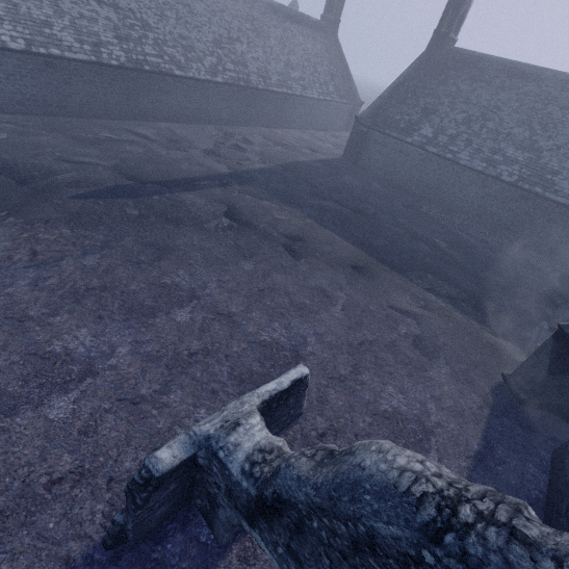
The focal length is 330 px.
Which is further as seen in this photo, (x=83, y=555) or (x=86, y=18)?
(x=86, y=18)

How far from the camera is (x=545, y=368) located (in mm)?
8731

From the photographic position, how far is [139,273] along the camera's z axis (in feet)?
30.8

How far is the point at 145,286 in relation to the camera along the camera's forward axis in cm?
899

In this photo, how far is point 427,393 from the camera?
8.71m

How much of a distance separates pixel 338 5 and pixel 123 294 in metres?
41.5

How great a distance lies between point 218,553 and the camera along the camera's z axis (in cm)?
488

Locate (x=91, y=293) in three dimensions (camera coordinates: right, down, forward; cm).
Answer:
(-493, 24, 824)

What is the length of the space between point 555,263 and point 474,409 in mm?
16125

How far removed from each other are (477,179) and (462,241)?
608 cm

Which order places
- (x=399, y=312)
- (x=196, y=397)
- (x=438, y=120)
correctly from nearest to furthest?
1. (x=196, y=397)
2. (x=399, y=312)
3. (x=438, y=120)

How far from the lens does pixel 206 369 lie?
7.40m

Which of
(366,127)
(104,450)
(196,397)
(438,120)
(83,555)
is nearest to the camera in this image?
(83,555)

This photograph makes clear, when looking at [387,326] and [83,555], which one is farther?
[387,326]

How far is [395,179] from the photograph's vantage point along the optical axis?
25.4 m

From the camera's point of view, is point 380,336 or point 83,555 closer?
point 83,555

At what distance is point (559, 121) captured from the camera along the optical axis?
21532 mm

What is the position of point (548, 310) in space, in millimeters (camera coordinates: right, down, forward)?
(11064, 1090, 14535)

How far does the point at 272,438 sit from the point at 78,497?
3208mm

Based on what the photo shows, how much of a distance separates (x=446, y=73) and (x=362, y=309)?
23.8 meters

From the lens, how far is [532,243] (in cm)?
2113

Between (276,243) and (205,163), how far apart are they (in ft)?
27.0

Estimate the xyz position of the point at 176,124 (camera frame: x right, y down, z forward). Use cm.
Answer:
(-760, -1120, 2291)
